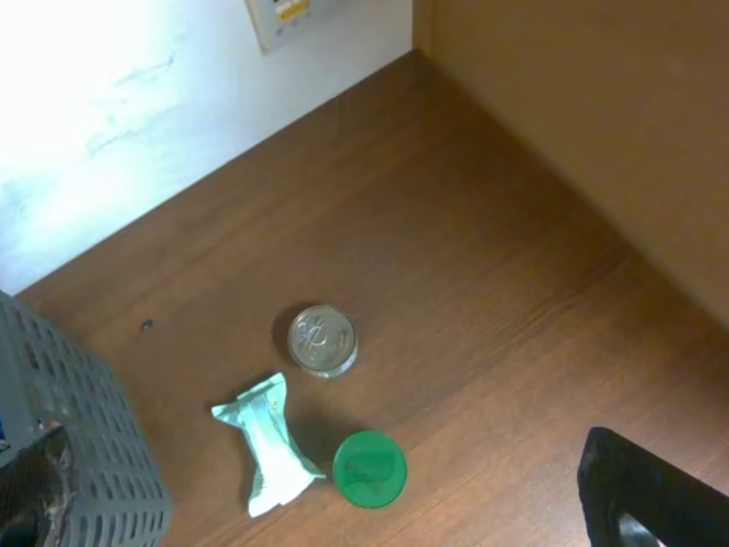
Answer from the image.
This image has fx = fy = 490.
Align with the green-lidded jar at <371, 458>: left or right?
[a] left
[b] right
[b]

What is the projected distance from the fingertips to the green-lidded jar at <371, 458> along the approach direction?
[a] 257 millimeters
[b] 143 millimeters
[a]

